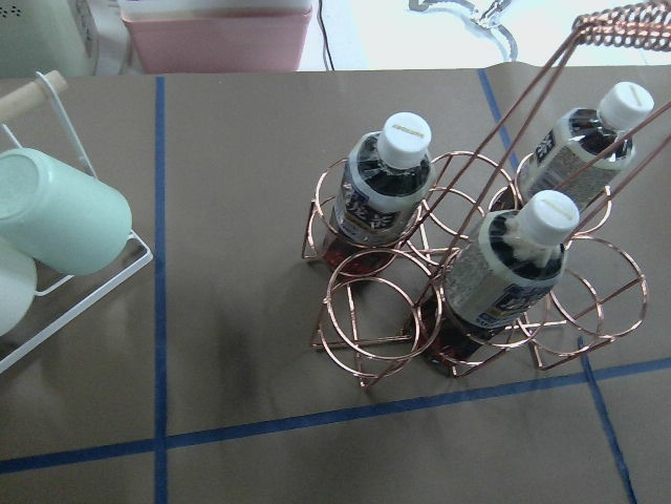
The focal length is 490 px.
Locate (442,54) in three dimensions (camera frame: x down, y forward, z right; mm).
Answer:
(-324, 789, 173)

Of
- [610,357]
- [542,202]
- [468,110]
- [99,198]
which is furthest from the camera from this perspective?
[468,110]

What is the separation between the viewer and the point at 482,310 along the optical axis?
13.57 inches

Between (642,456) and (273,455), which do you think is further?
(642,456)

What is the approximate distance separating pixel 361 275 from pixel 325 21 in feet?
1.720

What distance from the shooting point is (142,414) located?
405mm

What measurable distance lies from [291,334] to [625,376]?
1.089ft

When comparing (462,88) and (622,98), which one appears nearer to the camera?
(622,98)

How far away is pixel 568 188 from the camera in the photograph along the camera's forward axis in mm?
379

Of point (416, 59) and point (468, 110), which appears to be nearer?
point (468, 110)

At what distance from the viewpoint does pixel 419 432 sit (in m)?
0.431

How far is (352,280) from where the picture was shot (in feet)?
1.451

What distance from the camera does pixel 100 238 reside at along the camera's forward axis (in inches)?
13.83

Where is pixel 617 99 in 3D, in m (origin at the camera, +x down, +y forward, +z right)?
(-0.107, 0.333, 0.193)

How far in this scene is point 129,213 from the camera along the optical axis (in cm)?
38.1

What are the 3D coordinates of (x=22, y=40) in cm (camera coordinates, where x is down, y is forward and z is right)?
(-24.0, 54.1, -35.0)

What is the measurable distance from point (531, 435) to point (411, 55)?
0.590 meters

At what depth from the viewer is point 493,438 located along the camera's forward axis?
0.437 metres

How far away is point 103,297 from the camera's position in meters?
0.442

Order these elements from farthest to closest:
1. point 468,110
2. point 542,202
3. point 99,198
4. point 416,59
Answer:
point 416,59
point 468,110
point 99,198
point 542,202

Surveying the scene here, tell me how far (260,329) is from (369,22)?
579 millimetres

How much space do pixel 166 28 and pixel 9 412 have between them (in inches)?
18.26

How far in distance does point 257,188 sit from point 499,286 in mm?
289
